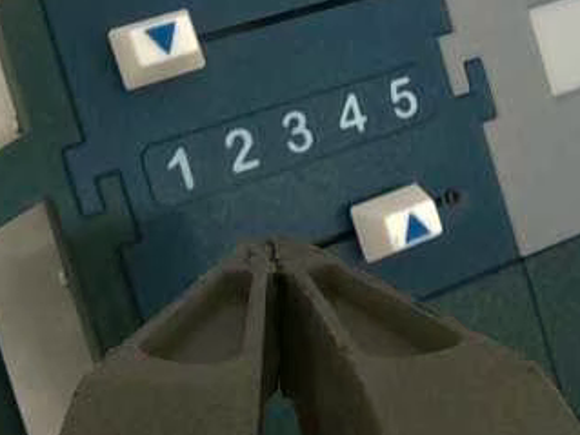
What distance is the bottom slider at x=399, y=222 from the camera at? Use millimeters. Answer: 183
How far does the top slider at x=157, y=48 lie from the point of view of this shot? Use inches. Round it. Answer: 7
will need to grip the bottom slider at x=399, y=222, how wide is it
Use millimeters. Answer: 14
